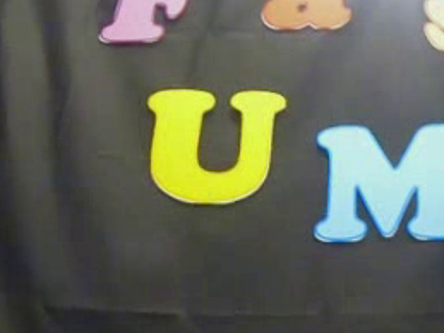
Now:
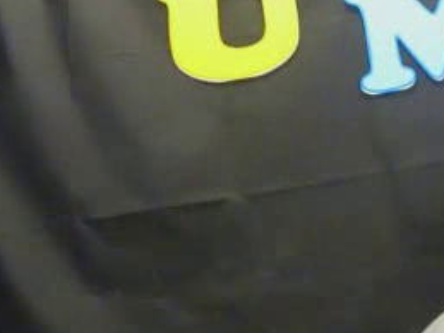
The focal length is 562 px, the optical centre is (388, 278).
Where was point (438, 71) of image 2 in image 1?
[388, 228]
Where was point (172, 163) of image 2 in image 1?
[130, 271]
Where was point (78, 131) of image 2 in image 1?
[54, 221]
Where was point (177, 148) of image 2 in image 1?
[137, 257]
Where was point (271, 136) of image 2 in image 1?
[223, 262]
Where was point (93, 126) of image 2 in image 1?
[68, 219]
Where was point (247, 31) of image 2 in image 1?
[223, 157]
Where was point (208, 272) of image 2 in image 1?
out of view
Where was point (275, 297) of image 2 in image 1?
out of view
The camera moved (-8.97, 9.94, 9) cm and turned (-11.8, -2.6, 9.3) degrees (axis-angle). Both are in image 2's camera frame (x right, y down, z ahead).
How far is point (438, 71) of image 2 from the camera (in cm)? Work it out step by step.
Match in image 1: (388, 228)
Lens distortion: too large to triangulate
Depth ≈ 109.0 cm
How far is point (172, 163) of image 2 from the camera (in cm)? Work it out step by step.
Match in image 1: (130, 271)
Lens distortion: too large to triangulate
Depth ≈ 105.3 cm
